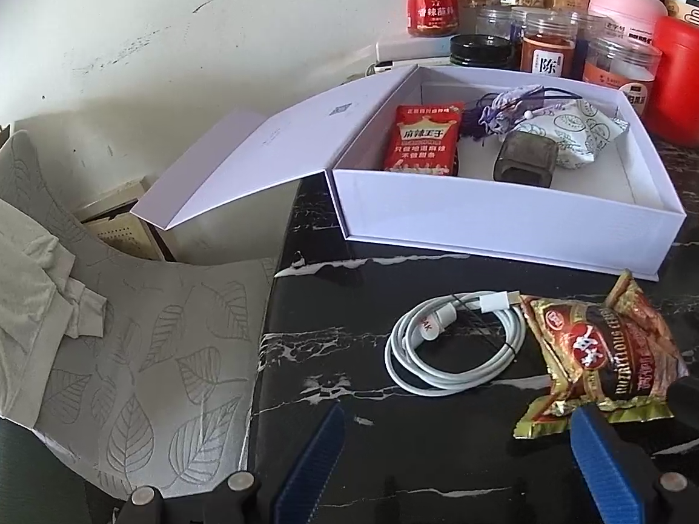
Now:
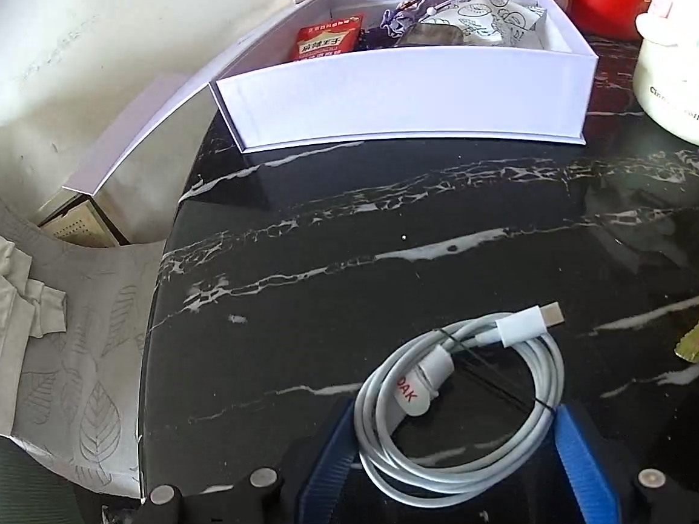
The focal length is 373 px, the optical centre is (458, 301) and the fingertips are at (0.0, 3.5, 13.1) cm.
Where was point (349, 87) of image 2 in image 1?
[467, 208]
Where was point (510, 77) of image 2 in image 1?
[611, 224]
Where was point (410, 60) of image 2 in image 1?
[526, 196]
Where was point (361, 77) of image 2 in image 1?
[480, 202]
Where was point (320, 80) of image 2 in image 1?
[442, 198]
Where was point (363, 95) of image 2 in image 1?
[479, 218]
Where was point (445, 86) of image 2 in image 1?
[555, 225]
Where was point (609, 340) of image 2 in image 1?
[663, 461]
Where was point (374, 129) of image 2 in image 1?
[480, 246]
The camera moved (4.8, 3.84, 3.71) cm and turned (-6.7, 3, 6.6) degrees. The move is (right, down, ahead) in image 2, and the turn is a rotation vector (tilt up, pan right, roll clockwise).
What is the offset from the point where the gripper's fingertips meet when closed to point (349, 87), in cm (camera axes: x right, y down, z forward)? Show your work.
In image 1: (467, 208)
Lens distortion: too large to triangulate
Estimated depth ≈ 17.9 cm
Right of the camera ≈ -6.2 cm
Down from the camera ≈ -12.1 cm
Offset = (right, down, depth) − fingertips = (-6.2, -12.1, 17.9) − (0.0, 3.5, 13.1) = (-6.2, -15.6, 4.8) cm
If I closed now, would that point be between the fingertips? no
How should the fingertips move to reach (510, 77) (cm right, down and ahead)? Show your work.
In image 1: (611, 224)
Lens distortion: too large to triangulate
Estimated depth ≈ 17.3 cm
Right of the camera ≈ 2.8 cm
Down from the camera ≈ -12.1 cm
Offset = (right, down, depth) − fingertips = (2.8, -12.1, 17.3) − (0.0, 3.5, 13.1) = (2.8, -15.6, 4.2) cm
If I closed now, would that point be between the fingertips? no
